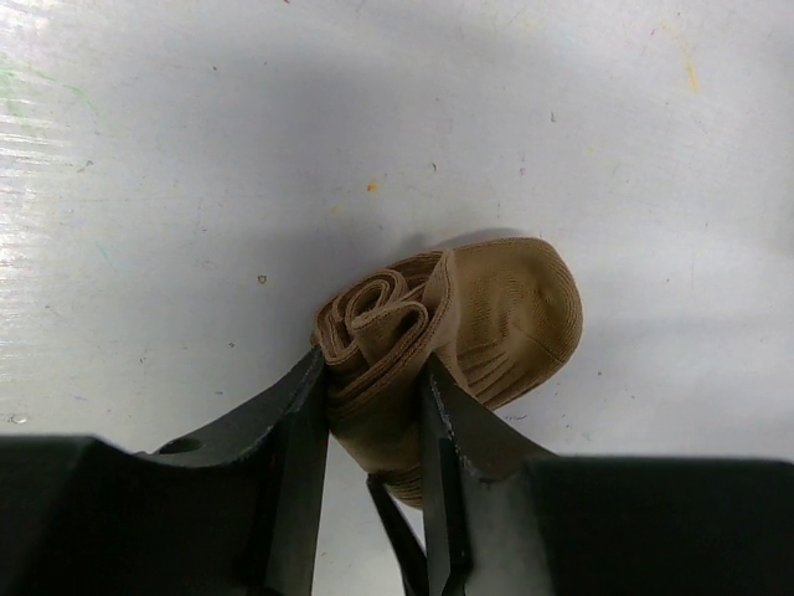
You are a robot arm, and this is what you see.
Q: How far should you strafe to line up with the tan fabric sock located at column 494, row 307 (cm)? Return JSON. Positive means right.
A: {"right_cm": 4.1}
